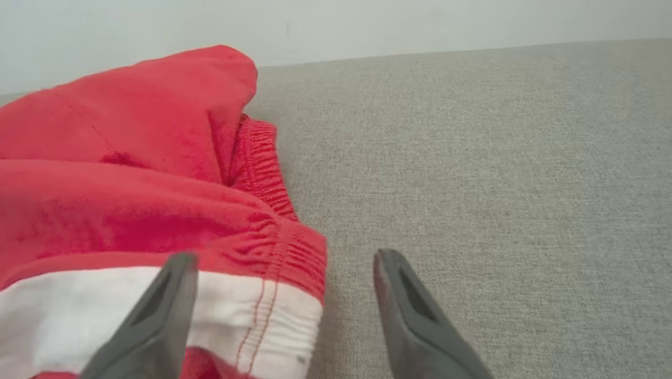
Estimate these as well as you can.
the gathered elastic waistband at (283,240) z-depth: 139 millimeters
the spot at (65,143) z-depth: 197 millimeters
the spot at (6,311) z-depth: 141 millimeters
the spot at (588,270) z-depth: 188 millimeters
